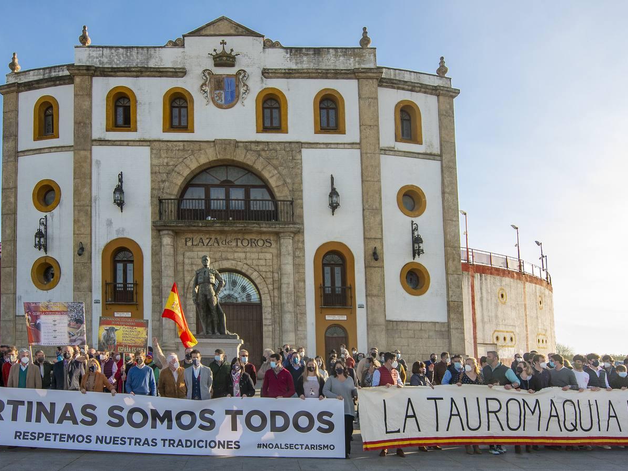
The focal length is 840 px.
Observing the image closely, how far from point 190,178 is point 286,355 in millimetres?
10851

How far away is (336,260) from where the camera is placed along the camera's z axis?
2891 centimetres

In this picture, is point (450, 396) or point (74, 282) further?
point (74, 282)

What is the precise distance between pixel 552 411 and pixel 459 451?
5.53ft

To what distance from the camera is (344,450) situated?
519 inches

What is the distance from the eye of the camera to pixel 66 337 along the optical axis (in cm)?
2448

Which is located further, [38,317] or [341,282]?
[341,282]

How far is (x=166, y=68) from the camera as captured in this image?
1148 inches

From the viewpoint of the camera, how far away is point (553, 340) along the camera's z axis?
134 feet

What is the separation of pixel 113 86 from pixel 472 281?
1660cm

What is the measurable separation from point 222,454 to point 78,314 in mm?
13100

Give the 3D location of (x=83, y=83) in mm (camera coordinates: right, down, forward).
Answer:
(-7844, -5190, 28988)

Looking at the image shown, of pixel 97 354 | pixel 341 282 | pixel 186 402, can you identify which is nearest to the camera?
pixel 186 402

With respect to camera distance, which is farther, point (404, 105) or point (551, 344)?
point (551, 344)

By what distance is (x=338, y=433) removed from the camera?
43.4 feet

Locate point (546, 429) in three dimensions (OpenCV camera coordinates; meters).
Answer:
(3.83, 3.20, 13.77)

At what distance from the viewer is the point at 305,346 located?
28008mm

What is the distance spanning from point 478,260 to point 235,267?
509 inches

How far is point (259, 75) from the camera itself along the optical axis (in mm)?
29593

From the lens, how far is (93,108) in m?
29.0

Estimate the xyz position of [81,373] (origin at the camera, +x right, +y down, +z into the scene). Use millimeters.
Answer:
(-4113, 2440, 15032)

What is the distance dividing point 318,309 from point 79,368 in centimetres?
1387

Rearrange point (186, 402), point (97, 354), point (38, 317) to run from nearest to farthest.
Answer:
point (186, 402), point (97, 354), point (38, 317)
